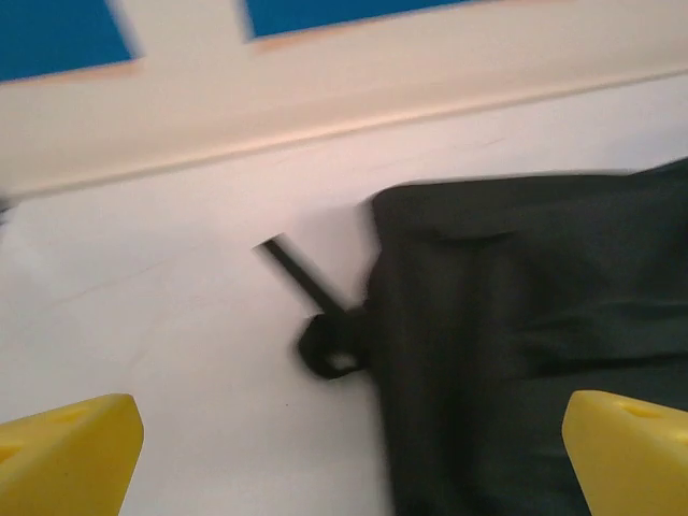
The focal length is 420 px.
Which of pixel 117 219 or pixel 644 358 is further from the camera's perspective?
pixel 117 219

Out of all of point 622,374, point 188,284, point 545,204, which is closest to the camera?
point 622,374

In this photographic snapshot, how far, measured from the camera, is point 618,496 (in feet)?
0.253

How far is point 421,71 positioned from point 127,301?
1.459 ft

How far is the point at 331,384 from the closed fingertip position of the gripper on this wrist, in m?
0.256

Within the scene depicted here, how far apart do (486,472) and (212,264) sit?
0.334 meters

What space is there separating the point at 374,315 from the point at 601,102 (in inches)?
19.59

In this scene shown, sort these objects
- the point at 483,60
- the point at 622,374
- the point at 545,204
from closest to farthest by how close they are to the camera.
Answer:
the point at 622,374
the point at 545,204
the point at 483,60

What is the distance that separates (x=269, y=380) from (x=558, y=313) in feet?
0.751

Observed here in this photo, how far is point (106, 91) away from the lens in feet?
1.614

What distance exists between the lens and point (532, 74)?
581 mm

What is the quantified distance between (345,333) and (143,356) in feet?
0.593

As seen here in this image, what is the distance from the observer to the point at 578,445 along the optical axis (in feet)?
0.292

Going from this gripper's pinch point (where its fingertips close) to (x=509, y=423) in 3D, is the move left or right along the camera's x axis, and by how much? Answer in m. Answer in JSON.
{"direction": "right", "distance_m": 0.068}

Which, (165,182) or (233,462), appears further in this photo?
(165,182)

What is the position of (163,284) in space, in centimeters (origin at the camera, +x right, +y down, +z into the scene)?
(-18.1, 2.7, 42.2)

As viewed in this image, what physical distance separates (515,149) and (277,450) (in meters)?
0.424

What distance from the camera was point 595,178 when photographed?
0.302 metres

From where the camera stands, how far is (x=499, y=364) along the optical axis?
0.648ft

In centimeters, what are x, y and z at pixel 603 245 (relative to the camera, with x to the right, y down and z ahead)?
(14.4, -0.7, 23.3)

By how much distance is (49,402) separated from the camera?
0.351 meters

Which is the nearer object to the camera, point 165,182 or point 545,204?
point 545,204

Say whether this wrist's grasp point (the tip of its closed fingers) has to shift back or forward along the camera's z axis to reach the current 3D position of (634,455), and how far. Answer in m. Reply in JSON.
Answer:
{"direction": "back", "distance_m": 0.021}

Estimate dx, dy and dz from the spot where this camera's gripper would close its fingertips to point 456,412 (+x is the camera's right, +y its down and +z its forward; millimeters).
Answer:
(49, 36, 99)

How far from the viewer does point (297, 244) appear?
43.9 centimetres

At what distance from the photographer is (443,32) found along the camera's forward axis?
0.516 m

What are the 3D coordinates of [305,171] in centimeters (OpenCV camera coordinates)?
(-4.7, -10.5, 51.7)
